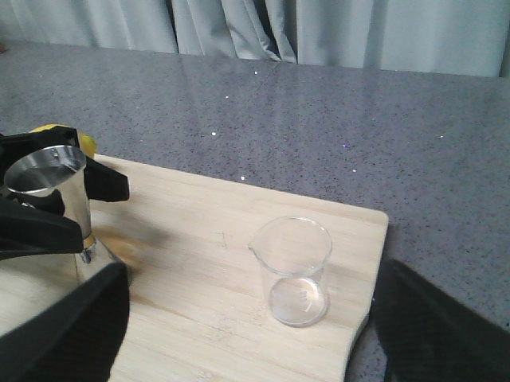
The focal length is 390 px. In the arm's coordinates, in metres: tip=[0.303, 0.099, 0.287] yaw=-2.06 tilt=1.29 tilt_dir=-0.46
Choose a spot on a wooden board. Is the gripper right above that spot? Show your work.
Wooden board: pixel (202, 325)
Going straight down, the gripper lands: below the picture
Gap right in the picture ≈ -0.060 m
Gap up in the picture ≈ 0.089 m
Picture right, in the arm's axes = (cos(yaw), sin(yaw)) = (cos(-2.06), sin(-2.06)) = (-0.470, -0.883)
Picture up, in the arm's axes = (-sin(yaw), cos(yaw)) = (0.883, -0.470)
Move = gap right × picture right + gap up × picture up = -0.060 × (-0.470, -0.883) + 0.089 × (0.883, -0.470) = (0.107, 0.011) m
New position = tip + move = (0.303, 0.099) + (0.107, 0.011) = (0.410, 0.110) m
Length of the move = √(0.107² + 0.011²) = 0.108 m
Lined up (within 0.02 m)? 0.108 ≥ 0.02, so no
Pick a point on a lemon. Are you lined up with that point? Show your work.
Lemon: pixel (88, 143)
Going straight down, the gripper lands: below the picture
Gap right in the picture ≈ -0.181 m
Gap up in the picture ≈ 0.274 m
Picture right, in the arm's axes = (cos(yaw), sin(yaw)) = (cos(-2.06), sin(-2.06)) = (-0.470, -0.883)
Picture up, in the arm's axes = (-sin(yaw), cos(yaw)) = (0.883, -0.470)
Move = gap right × picture right + gap up × picture up = -0.181 × (-0.470, -0.883) + 0.274 × (0.883, -0.470) = (0.327, 0.031) m
New position = tip + move = (0.303, 0.099) + (0.327, 0.031) = (0.630, 0.130) m
Length of the move = √(0.327² + 0.031²) = 0.328 m
Lined up (within 0.02 m)? 0.328 ≥ 0.02, so no
